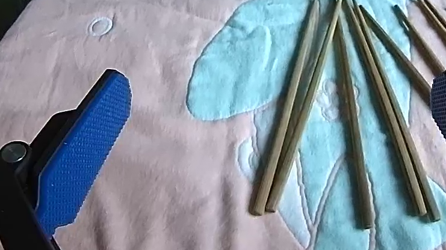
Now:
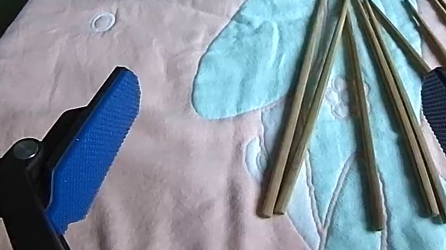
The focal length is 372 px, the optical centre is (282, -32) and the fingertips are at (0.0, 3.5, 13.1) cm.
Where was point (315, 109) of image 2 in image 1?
[306, 110]
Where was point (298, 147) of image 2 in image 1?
[289, 147]
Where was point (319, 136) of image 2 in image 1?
[309, 136]
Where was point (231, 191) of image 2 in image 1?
[224, 189]
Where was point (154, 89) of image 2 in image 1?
[149, 90]
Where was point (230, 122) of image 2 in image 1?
[223, 123]
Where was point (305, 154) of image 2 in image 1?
[296, 154]
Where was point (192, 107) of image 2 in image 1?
[186, 108]
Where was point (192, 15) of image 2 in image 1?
[187, 19]
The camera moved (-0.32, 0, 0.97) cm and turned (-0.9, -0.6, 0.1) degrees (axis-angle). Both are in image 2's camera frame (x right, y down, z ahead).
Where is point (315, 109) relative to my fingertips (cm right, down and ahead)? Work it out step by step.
Match in image 1: (306, 110)
Lens distortion: small
With the camera's turn undone = (306, 110) rotated by (0.9, 0.6, -0.1) degrees = (310, 103)
Shift in y = 103 - 109 = -6 px, too small to triangulate
Estimated depth ≈ 25.5 cm
Right of the camera ≈ 2.4 cm
Down from the camera ≈ 10.2 cm
From the fingertips = (right, down, depth) - fingertips = (2.4, 10.2, 25.5) - (0.0, 3.5, 13.1) = (2.4, 6.7, 12.4) cm
Would closing now pinch that exact spot? no
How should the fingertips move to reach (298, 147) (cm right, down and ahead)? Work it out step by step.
Match in image 1: (289, 147)
Lens distortion: too large to triangulate
Estimated depth ≈ 23.0 cm
Right of the camera ≈ 1.1 cm
Down from the camera ≈ 12.1 cm
From the fingertips = (right, down, depth) - fingertips = (1.1, 12.1, 23.0) - (0.0, 3.5, 13.1) = (1.1, 8.6, 9.9) cm
Would closing now pinch that exact spot? no
